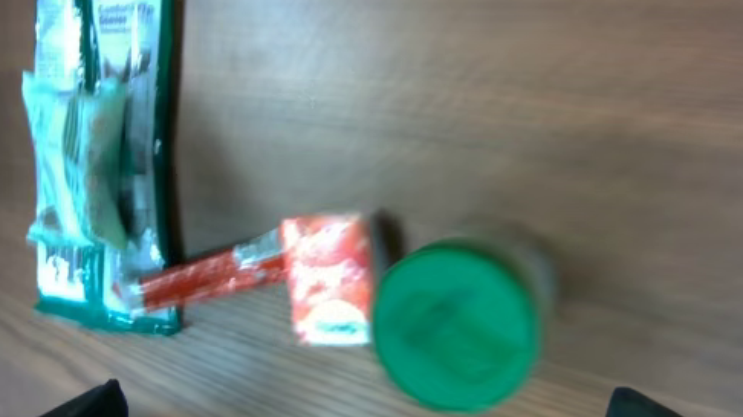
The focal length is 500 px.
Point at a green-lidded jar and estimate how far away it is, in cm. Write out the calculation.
Position in the image: (463, 309)
Opposite edges: (431, 245), (507, 397)
Size in pixels = √((507 − 431)² + (397 − 245)²) = 170 px
Actual size ≈ 6.2 cm
Depth = focal length × actual size / size in pixels = 500 × 6.2 / 170 = 18.2 cm
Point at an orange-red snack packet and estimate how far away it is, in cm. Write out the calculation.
Position in the image: (327, 240)
Opposite edges: (325, 215), (331, 345)
Size in pixels = √((331 − 325)² + (345 − 215)²) = 130 px
Actual size ≈ 7.4 cm
Depth = focal length × actual size / size in pixels = 500 × 7.4 / 130 = 28.5 cm
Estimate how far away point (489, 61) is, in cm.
24.8
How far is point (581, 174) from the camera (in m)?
0.24
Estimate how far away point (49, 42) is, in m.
0.36
